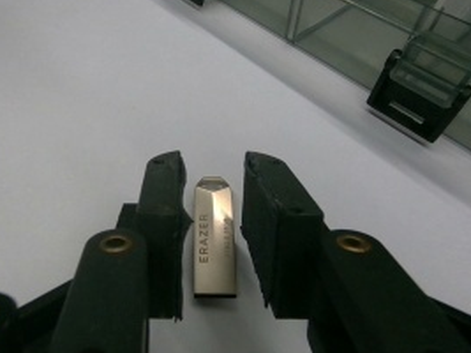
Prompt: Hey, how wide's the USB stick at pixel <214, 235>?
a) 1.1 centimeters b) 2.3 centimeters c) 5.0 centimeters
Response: a

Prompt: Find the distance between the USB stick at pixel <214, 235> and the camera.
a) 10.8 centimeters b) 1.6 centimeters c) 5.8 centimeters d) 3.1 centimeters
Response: a

